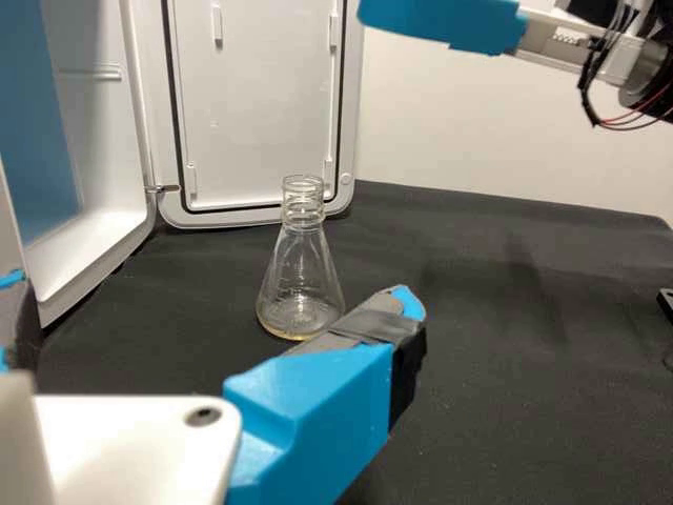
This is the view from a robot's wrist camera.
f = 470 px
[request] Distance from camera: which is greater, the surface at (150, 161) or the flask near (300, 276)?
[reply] The surface at (150, 161).
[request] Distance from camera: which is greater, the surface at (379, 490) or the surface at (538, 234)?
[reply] The surface at (538, 234).
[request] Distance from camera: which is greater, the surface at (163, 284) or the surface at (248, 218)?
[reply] The surface at (248, 218).
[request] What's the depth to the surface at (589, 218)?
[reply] 29.7 inches.
